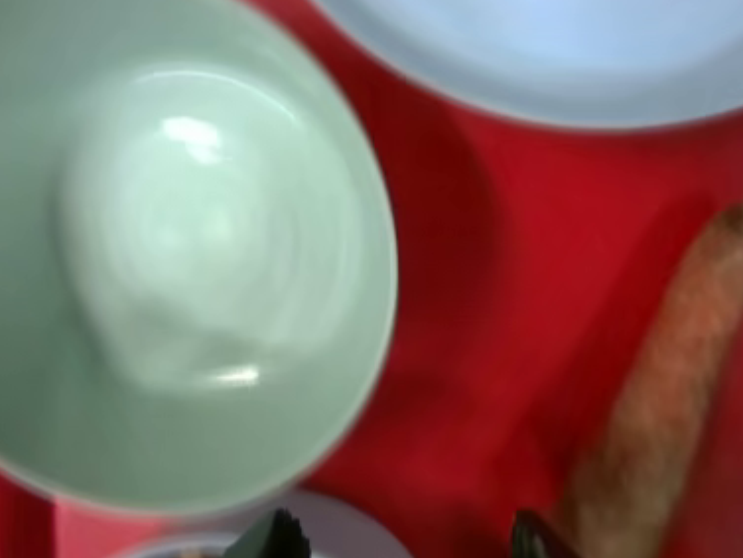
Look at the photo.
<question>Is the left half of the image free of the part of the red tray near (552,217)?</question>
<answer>Yes.</answer>
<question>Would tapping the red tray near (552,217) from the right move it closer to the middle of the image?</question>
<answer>Yes.</answer>
